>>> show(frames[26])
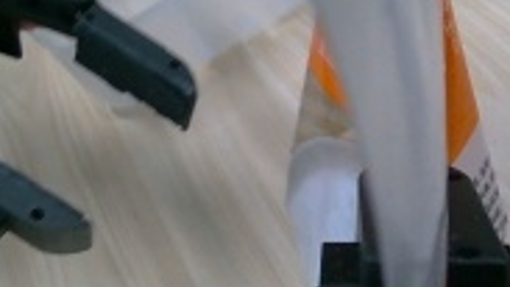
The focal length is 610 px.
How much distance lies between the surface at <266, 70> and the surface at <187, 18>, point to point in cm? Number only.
5

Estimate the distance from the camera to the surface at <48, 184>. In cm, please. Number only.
31

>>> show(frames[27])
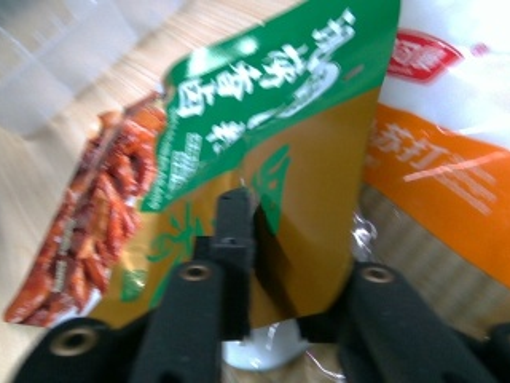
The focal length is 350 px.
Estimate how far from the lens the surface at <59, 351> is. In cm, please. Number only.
5

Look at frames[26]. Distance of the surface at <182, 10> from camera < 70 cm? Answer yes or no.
yes

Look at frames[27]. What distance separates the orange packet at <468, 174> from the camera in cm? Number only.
12

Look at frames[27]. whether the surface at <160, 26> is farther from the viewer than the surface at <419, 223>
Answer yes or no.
yes

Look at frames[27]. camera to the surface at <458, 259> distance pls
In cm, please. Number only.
12

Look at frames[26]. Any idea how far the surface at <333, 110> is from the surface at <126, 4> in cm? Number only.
29

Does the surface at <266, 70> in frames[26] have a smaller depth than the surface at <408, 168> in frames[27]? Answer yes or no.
no

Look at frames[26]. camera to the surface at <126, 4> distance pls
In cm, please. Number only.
40

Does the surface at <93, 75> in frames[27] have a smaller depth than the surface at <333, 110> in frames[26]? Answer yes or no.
no

